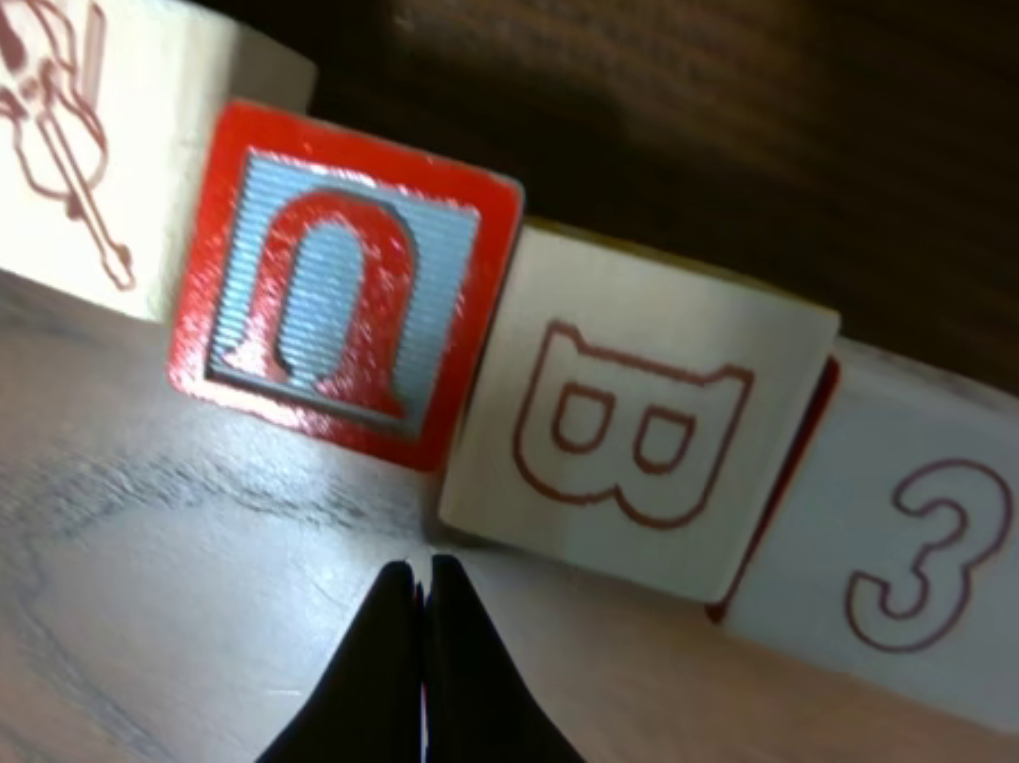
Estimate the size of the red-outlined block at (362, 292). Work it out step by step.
Actual size ≈ 2.9 cm
Endpoints: (193, 241), (485, 330)
Size in the image = sqrt((485 - 193)^2 + (330 - 241)^2) = 305 px
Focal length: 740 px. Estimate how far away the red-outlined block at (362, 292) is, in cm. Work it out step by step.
Depth = focal length * actual size / size in the image = 740 * 2.9 / 305 = 7.0 cm
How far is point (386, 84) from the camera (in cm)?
9.3
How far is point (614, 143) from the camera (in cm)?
9.1
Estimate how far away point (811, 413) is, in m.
0.066
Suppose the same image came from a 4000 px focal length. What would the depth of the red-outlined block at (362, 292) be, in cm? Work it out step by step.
Depth = focal length * actual size / size in the image = 4000 * 2.9 / 305 = 38.0 cm
